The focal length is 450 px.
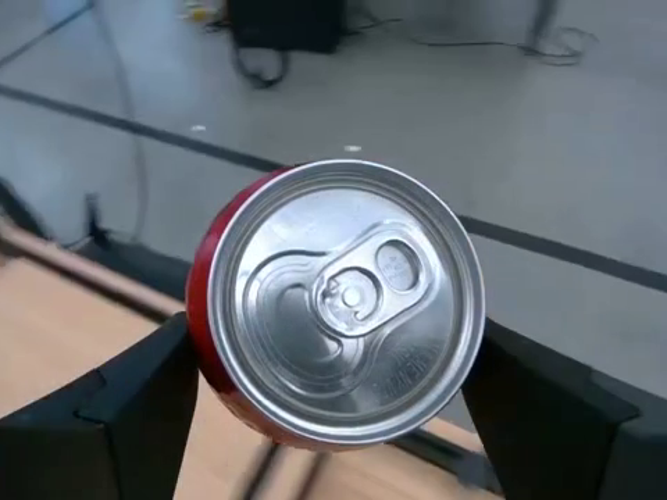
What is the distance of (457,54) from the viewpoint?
231.8cm

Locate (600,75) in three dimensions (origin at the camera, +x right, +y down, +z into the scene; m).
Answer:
(1.227, -0.805, 2.190)

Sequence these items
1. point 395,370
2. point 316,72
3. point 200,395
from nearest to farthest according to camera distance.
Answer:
point 395,370 → point 200,395 → point 316,72

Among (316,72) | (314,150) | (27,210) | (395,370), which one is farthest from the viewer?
(316,72)

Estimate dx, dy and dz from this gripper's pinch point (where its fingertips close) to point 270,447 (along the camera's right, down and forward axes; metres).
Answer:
(-0.053, 0.144, 0.255)

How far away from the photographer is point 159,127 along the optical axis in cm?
207.5

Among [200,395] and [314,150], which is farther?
[314,150]

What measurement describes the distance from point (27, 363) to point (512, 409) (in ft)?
1.55

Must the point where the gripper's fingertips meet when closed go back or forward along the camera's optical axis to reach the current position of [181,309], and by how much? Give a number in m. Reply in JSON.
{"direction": "forward", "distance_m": 0.379}

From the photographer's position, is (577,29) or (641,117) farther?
(577,29)

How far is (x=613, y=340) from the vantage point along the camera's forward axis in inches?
53.71

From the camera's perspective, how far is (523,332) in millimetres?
1381

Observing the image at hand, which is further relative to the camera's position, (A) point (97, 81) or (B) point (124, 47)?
(B) point (124, 47)

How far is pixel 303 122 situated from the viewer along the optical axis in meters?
2.04

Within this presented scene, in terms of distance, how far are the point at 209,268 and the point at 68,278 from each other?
0.50 m

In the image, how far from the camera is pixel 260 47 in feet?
7.71

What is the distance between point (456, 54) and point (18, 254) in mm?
2272

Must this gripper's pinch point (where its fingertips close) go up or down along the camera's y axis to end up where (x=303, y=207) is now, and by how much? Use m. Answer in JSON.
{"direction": "up", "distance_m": 0.028}

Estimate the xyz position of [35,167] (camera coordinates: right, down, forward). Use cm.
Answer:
(-136.6, -38.0, 193.9)

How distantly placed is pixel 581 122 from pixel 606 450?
223.6 centimetres

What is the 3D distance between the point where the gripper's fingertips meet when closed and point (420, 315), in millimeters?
25

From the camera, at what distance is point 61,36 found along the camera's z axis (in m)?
2.67

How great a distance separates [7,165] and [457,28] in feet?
7.76

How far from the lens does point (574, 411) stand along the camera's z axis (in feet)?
0.23

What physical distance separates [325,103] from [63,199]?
123.8 centimetres

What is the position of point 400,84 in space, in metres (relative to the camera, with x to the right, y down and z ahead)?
(0.316, -0.793, 2.192)

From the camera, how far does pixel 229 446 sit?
0.36 m
